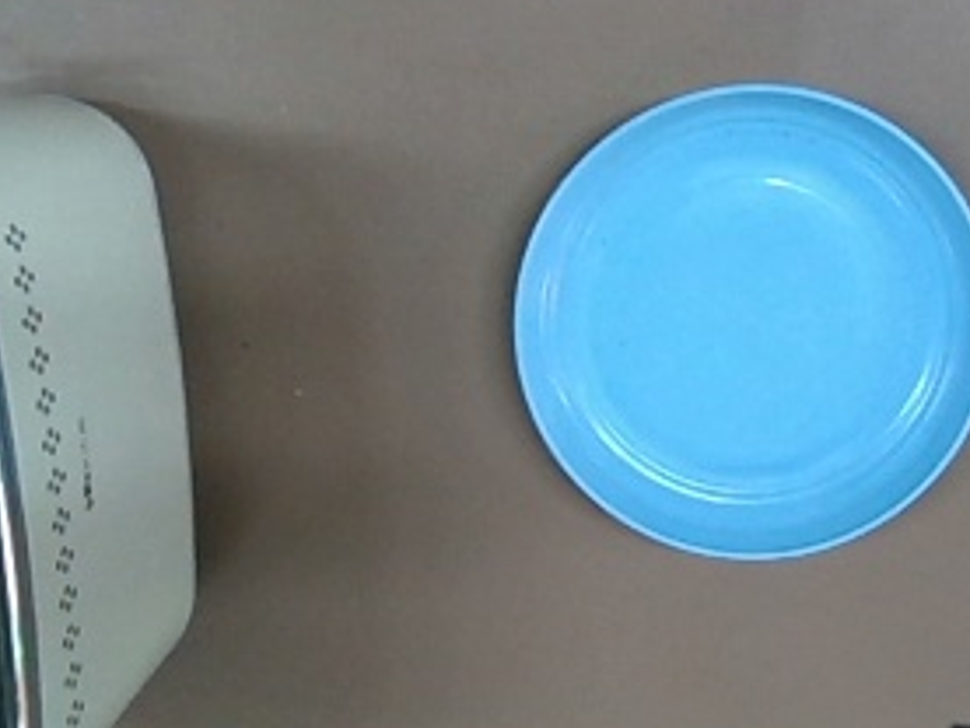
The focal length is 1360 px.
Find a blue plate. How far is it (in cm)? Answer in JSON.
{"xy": [758, 330], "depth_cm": 57.6}
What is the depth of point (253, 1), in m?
0.559
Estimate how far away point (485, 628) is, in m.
0.596
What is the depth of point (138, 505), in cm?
50.0
